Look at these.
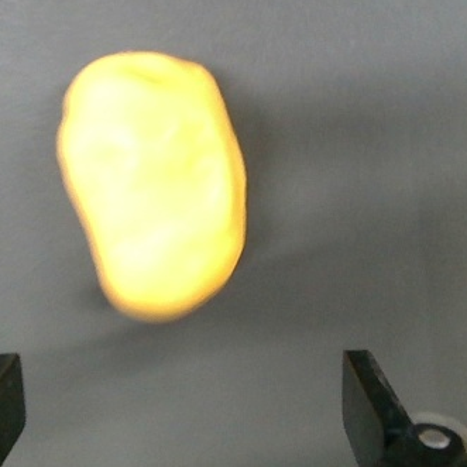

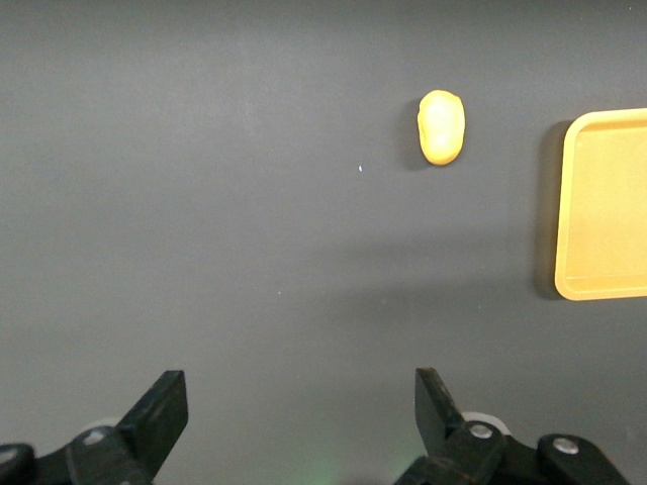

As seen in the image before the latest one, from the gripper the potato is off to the left.
